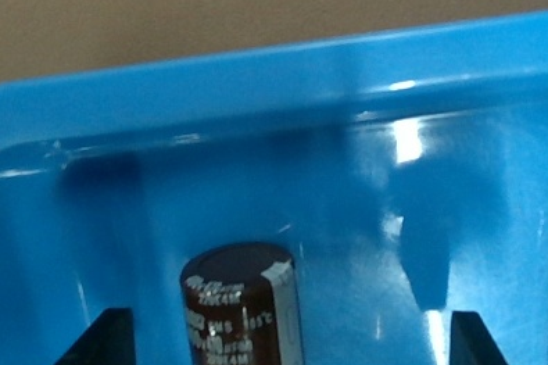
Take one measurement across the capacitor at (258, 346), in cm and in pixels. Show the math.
Actual size ≈ 2.7 cm
Edge pixels: (191, 355), (300, 341)
Size in pixels = √((300 - 191)² + (355 - 341)²) = 110 px
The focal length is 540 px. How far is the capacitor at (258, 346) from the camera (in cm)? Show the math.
Distance = focal length · actual size / size in pixels = 540 · 2.7 / 110 = 13.3 cm
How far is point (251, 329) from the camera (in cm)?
12.8
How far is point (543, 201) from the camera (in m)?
0.154
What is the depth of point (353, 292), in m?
0.159
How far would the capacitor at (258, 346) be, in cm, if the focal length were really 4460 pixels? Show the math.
Distance = focal length · actual size / size in pixels = 4460 · 2.7 / 110 = 109.5 cm
